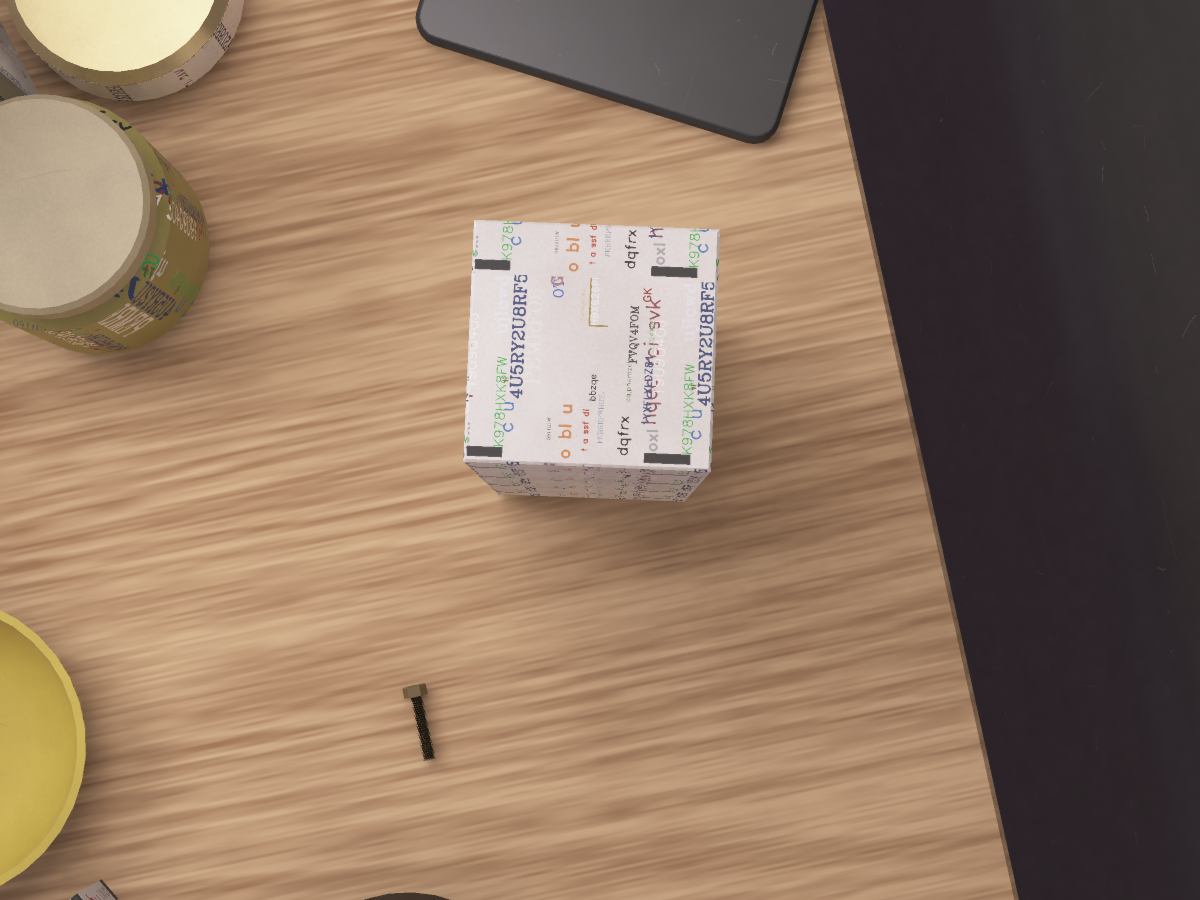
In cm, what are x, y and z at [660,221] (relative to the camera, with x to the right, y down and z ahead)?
(2.3, -8.7, 81.9)

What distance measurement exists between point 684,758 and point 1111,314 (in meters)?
0.231

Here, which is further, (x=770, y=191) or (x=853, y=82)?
(x=853, y=82)

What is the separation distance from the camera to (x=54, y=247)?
719mm

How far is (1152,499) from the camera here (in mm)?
808

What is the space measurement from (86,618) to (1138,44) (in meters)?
0.430

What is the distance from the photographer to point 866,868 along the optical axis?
80.3cm

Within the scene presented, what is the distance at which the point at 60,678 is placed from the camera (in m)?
0.777

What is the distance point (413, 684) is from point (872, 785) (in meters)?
0.175

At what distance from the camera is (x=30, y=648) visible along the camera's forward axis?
791 mm

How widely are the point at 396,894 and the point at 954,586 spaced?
590mm

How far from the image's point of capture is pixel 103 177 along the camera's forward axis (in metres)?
0.720

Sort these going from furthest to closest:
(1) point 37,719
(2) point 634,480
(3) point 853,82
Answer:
(3) point 853,82 → (1) point 37,719 → (2) point 634,480

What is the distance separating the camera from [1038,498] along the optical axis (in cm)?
101.0

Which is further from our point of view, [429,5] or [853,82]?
[853,82]

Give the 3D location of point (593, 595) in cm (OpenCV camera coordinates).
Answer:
(-0.2, 5.5, 81.0)

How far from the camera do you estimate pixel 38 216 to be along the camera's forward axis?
71.9 centimetres

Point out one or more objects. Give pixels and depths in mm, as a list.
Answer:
- box (591, 359): 609 mm
